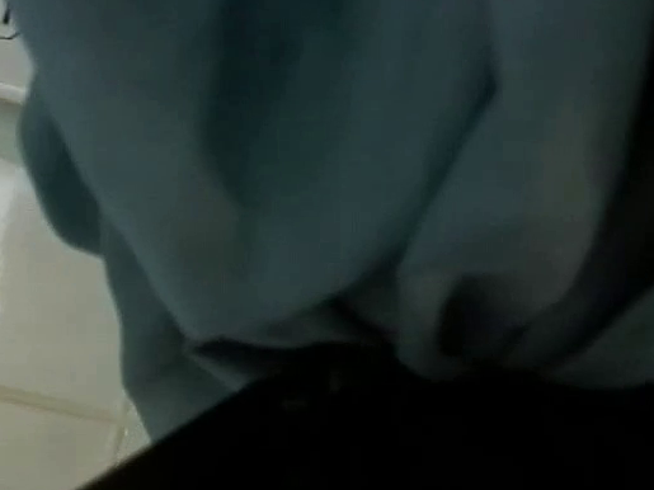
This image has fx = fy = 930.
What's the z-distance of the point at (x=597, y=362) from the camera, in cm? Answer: 10.9 cm
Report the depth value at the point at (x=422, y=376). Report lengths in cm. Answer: 11.4 cm
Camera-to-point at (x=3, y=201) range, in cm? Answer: 36.2 cm
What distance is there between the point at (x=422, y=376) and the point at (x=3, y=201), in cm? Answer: 28.7 cm
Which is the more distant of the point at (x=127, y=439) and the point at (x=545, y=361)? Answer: The point at (x=127, y=439)
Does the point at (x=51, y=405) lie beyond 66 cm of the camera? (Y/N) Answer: N
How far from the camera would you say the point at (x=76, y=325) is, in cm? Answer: 36.4 cm
